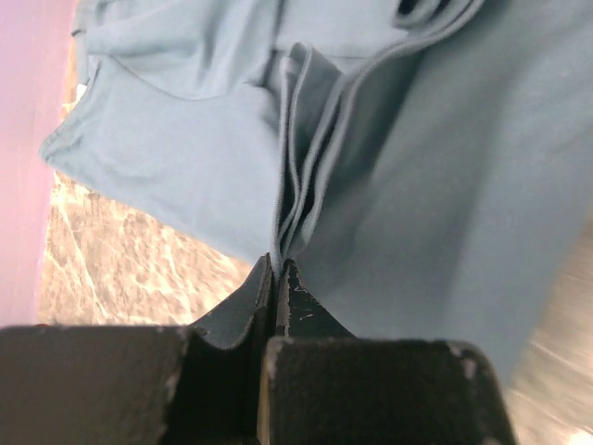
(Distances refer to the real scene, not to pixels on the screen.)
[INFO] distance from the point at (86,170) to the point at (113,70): 11.1 cm
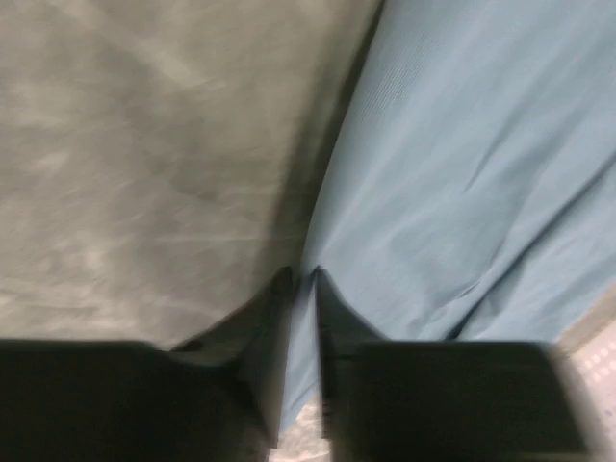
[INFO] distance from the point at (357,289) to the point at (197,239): 8.3 cm
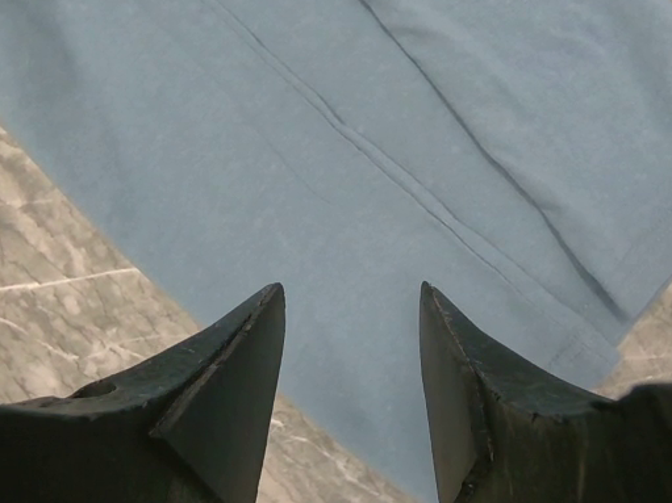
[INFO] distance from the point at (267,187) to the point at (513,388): 19.2 cm
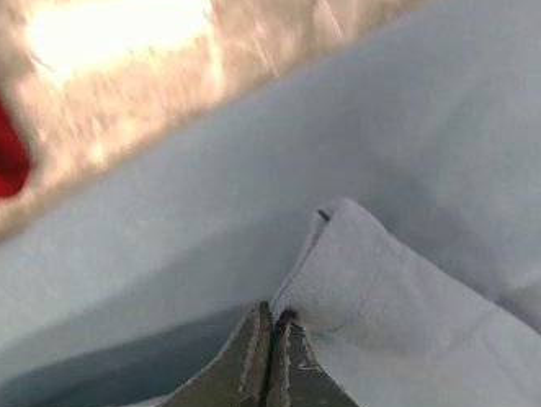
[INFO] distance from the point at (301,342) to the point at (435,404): 11.0 cm
